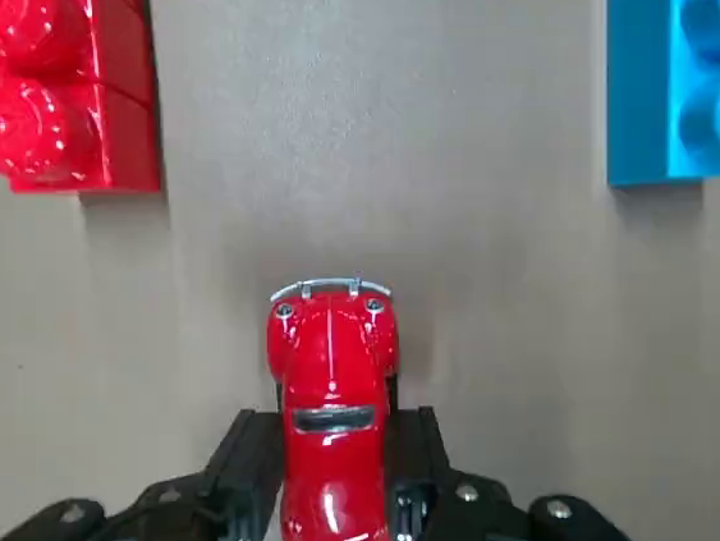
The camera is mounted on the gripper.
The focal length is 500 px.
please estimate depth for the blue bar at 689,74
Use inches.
5.6
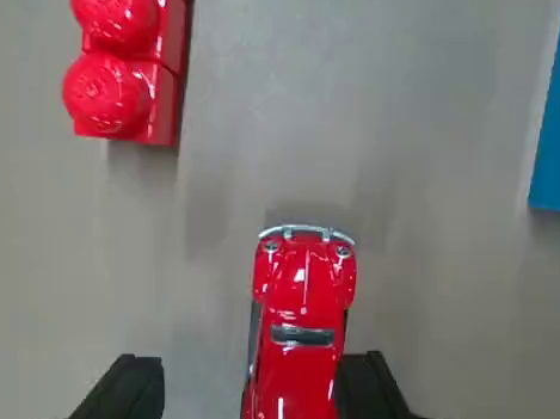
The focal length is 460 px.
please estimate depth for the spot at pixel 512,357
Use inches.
8.8
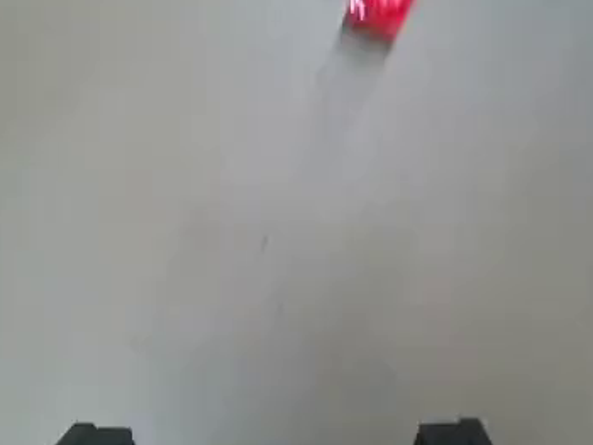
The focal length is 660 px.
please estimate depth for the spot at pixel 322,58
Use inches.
14.8
